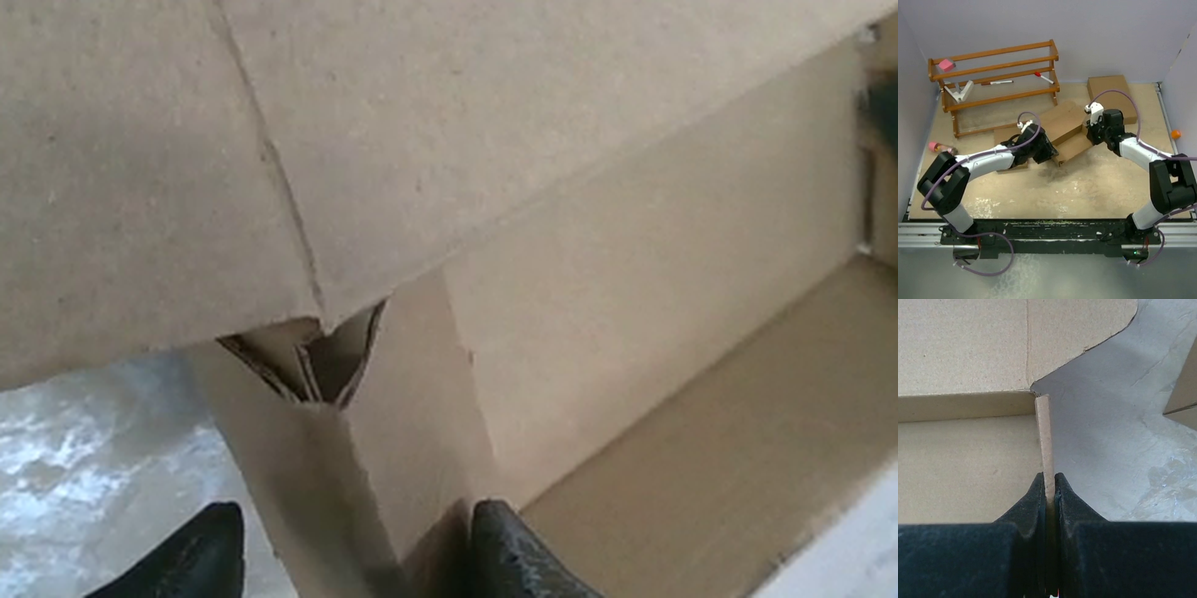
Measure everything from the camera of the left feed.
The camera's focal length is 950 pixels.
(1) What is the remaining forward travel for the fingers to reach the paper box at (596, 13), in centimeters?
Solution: Approx. 2.0 centimeters.
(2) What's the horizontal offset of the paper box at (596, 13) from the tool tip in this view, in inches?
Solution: Should be 1.2 inches to the right.
